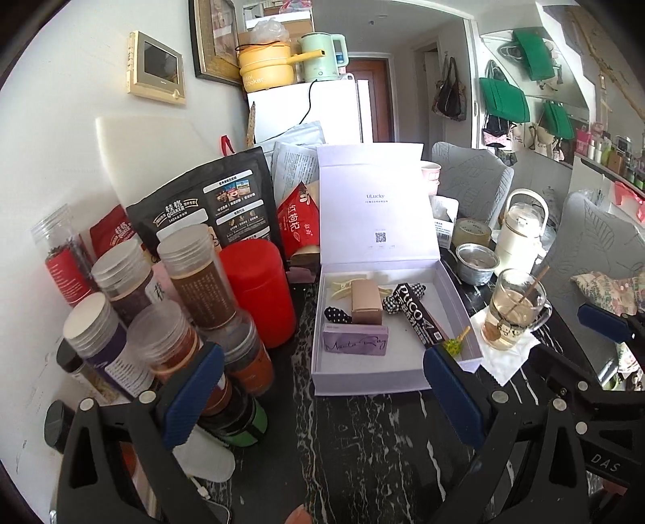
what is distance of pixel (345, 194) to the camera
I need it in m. 0.472
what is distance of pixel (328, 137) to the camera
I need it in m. 0.934
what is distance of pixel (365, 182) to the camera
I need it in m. 0.475
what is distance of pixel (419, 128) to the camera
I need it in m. 2.609
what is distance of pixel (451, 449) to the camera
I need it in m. 0.212
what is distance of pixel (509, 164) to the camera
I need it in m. 1.506
